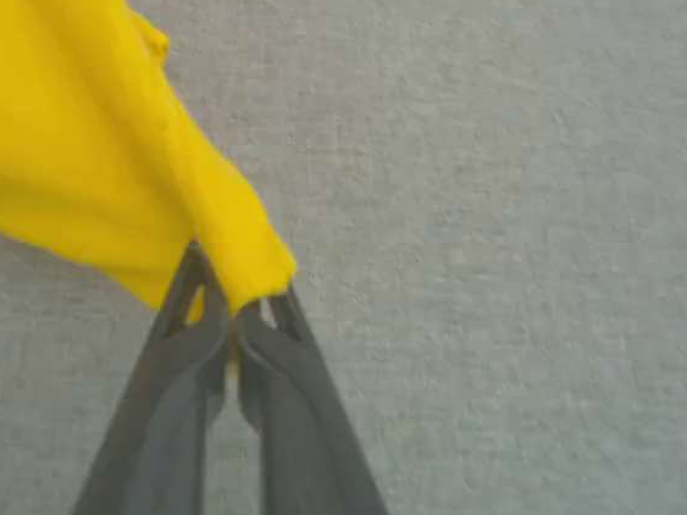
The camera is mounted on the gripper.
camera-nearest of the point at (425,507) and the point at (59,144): the point at (59,144)
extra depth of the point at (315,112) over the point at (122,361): 4.4 cm
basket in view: no
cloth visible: yes
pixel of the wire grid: not in this picture
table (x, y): (587,122)
